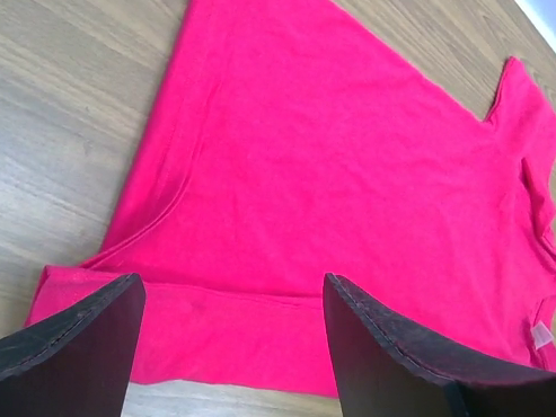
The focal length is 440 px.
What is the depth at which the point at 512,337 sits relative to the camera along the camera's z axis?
0.560m

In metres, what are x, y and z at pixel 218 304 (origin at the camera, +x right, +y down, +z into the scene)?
(-0.046, 0.074, 0.332)

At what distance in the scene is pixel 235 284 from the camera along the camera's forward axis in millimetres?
343

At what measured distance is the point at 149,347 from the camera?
0.299m

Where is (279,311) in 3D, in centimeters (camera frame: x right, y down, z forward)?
(0.1, 8.6, 36.2)

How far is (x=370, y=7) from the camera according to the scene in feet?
1.486

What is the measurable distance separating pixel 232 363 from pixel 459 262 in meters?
0.301

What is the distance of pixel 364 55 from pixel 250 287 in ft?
0.827

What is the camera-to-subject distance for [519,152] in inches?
22.84

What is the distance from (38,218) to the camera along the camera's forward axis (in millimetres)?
269

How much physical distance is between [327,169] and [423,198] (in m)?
0.135

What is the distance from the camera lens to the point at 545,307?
1.991 feet

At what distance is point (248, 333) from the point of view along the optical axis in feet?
1.131

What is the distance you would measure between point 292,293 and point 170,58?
21.0 cm

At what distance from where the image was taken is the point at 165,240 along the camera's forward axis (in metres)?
0.312

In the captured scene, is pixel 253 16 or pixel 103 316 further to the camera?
pixel 253 16

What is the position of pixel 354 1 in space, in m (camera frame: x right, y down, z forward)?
(0.073, -0.199, 0.441)

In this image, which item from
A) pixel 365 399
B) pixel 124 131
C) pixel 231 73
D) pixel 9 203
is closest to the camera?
pixel 365 399

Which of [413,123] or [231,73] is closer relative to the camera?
[231,73]

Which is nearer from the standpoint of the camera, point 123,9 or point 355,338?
point 355,338

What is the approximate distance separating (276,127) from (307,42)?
0.087 m

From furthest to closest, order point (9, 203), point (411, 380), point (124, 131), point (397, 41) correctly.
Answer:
point (397, 41) > point (124, 131) > point (9, 203) > point (411, 380)

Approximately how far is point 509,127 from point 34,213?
1.817ft
